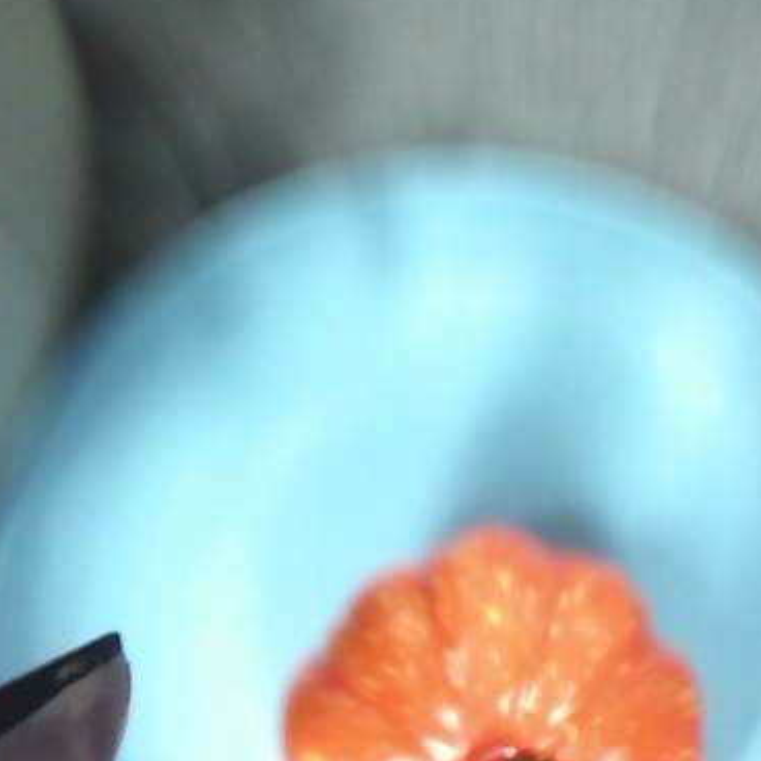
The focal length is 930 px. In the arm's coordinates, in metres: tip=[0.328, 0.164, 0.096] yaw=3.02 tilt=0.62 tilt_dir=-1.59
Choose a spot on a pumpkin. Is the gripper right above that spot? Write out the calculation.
Pumpkin: at (491, 743)
Where the gripper would land: (465, 666)
Offset right in the picture ≈ 0.005 m
Offset up in the picture ≈ -0.013 m
Picture right, in the arm's axes = (cos(yaw), sin(yaw)) = (cos(3.02), sin(3.02)) = (-0.993, 0.121)
Picture up, in the arm's axes = (-sin(yaw), cos(yaw)) = (-0.121, -0.993)
Move = offset right × picture right + offset up × picture up = 0.005 × (-0.993, 0.121) + (-0.013) × (-0.121, -0.993) = (-0.003, 0.014) m
Target = tip + move = (0.328, 0.164) + (-0.003, 0.014) = (0.325, 0.178) m
Length of the move = √((-0.003)² + 0.014²) = 0.014 m
Lined up (within 0.02 m)? 0.014 < 0.02, so yes
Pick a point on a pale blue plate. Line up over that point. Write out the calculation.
Pale blue plate: at (400, 358)
Where the gripper would land: (465, 666)
Offset right in the picture ≈ -0.019 m
Offset up in the picture ≈ 0.074 m
Picture right, in the arm's axes = (cos(yaw), sin(yaw)) = (cos(3.02), sin(3.02)) = (-0.993, 0.121)
Picture up, in the arm's axes = (-sin(yaw), cos(yaw)) = (-0.121, -0.993)
Move = offset right × picture right + offset up × picture up = -0.019 × (-0.993, 0.121) + 0.074 × (-0.121, -0.993) = (0.010, -0.076) m
Target = tip + move = (0.328, 0.164) + (0.010, -0.076) = (0.338, 0.088) m
Length of the move = √(0.010² + (-0.076)²) = 0.077 m
Lined up already (within 0.02 m)? 0.077 ≥ 0.02, so no
